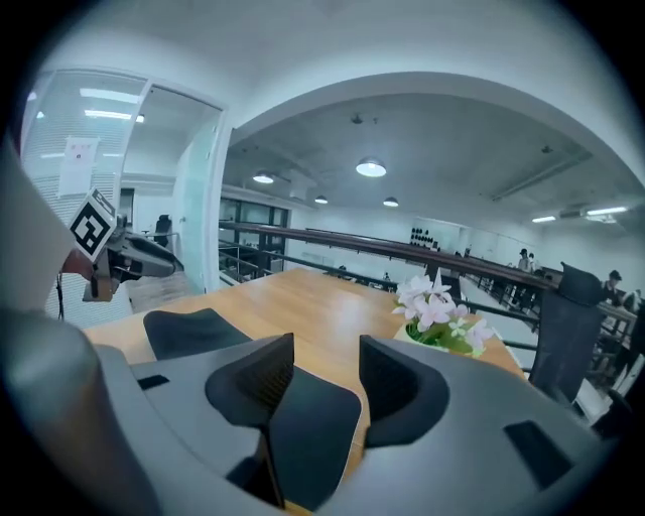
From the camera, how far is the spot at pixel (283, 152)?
About 339.4 centimeters from the camera.
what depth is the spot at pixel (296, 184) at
442.2 centimeters.
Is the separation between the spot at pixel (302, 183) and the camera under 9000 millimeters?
yes
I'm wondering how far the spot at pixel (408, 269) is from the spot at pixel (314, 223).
Just about 414.4 centimeters.
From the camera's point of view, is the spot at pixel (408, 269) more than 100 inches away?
yes
